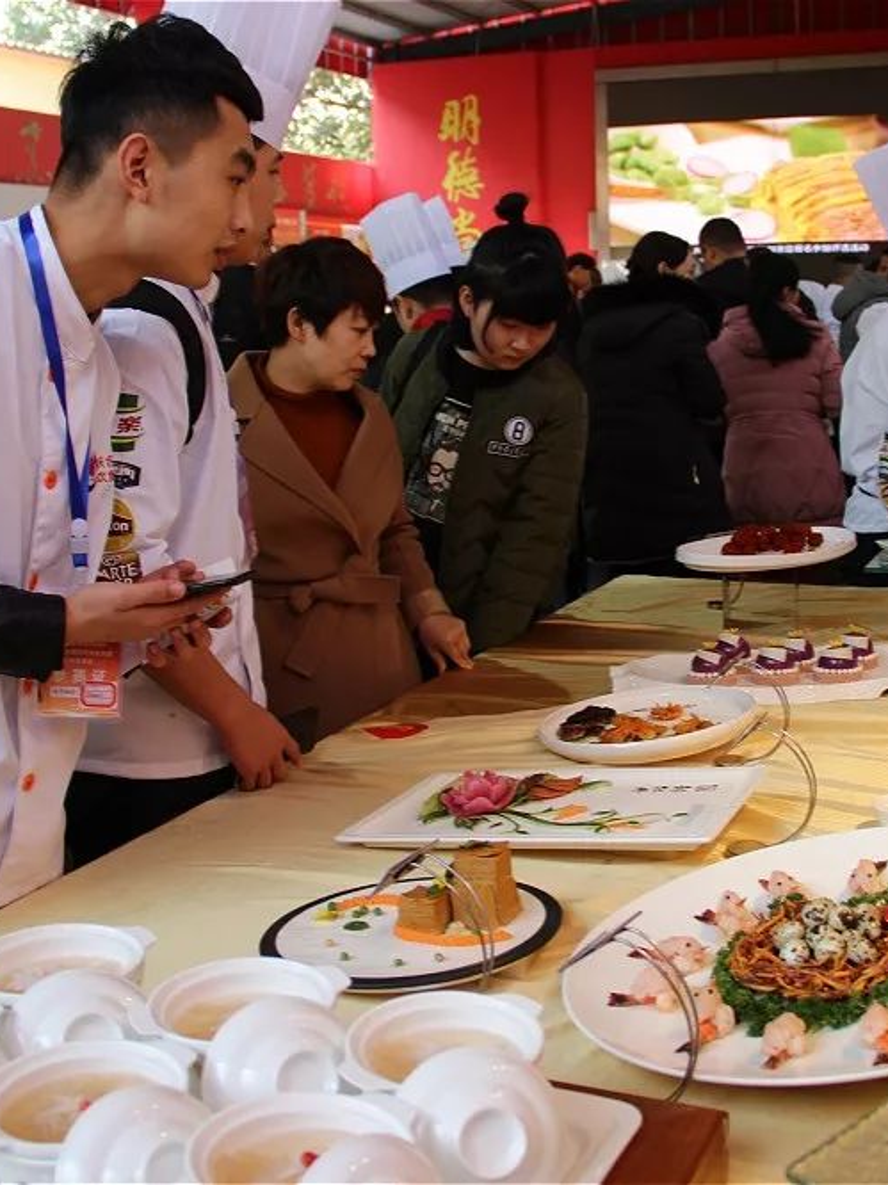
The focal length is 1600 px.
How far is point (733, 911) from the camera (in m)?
1.325
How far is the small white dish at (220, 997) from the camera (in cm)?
98.4
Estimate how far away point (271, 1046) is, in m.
0.855
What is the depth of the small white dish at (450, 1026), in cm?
90.3
